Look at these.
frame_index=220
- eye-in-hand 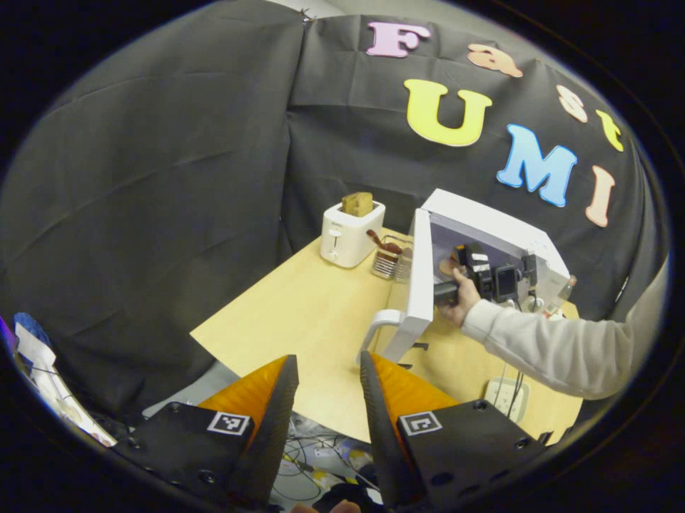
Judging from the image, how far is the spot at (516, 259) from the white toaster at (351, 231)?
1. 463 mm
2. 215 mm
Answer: 1
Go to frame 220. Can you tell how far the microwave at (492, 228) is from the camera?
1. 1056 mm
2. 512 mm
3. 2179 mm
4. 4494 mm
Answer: 2
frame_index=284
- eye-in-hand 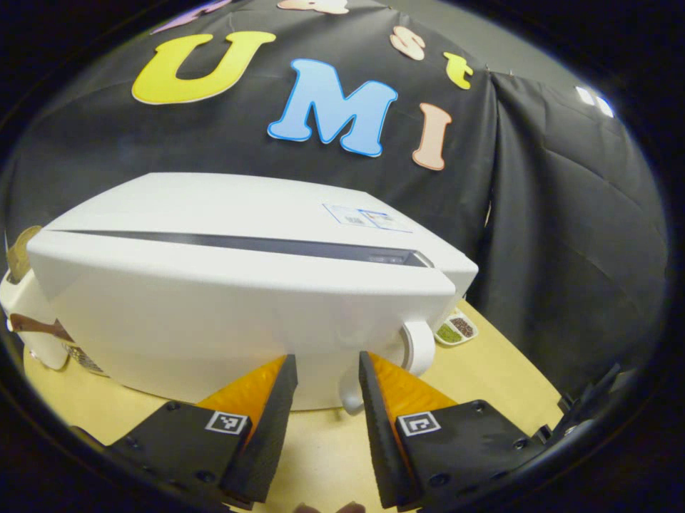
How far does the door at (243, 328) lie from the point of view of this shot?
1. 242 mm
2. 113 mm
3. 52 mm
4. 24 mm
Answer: 2
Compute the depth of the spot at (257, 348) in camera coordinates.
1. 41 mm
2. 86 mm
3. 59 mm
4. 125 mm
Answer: 4
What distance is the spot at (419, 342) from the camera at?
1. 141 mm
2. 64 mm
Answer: 1
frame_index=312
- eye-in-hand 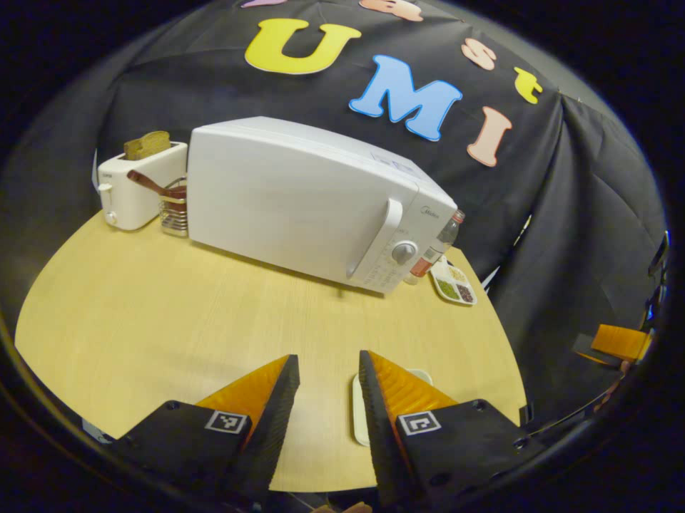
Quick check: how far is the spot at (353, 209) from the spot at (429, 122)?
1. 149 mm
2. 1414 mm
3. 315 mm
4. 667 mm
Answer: 4
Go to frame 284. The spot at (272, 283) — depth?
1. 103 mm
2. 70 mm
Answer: 1
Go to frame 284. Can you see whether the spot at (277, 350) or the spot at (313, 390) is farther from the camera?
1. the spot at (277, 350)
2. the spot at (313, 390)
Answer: 2
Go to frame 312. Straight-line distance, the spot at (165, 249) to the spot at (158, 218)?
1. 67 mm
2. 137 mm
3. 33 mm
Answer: 2
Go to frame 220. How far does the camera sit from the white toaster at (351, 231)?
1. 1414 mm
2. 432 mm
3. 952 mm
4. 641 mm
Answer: 4
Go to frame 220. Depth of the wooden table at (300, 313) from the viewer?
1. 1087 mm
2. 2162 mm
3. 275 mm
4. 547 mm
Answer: 4
